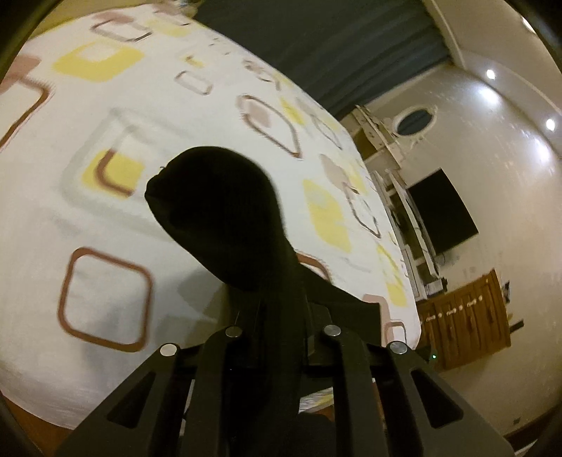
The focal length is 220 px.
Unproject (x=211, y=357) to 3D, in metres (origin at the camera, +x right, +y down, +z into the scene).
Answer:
(-0.024, 0.042, 0.062)

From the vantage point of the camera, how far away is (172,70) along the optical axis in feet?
1.342

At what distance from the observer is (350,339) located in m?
0.073

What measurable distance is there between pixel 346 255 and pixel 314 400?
0.387 m

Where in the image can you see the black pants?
(218, 211)

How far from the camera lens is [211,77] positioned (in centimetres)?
53.3

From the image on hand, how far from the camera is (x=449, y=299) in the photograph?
4.322 ft

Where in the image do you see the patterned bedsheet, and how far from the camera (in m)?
[105, 197], 0.206 m

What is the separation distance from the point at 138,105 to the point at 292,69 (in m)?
2.869

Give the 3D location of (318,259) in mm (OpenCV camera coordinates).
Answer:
(78, 53, 474)

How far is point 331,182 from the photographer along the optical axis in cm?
75.8

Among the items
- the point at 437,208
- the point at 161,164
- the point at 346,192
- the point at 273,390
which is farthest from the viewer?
the point at 437,208

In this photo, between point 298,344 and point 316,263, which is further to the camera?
point 316,263

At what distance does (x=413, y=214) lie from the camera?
195.0cm

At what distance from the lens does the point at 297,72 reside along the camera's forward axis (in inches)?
92.67

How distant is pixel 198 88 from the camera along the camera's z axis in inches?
17.75

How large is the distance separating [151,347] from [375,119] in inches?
140.30

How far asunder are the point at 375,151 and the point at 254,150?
7.954 ft

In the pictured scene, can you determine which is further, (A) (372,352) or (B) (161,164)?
(B) (161,164)
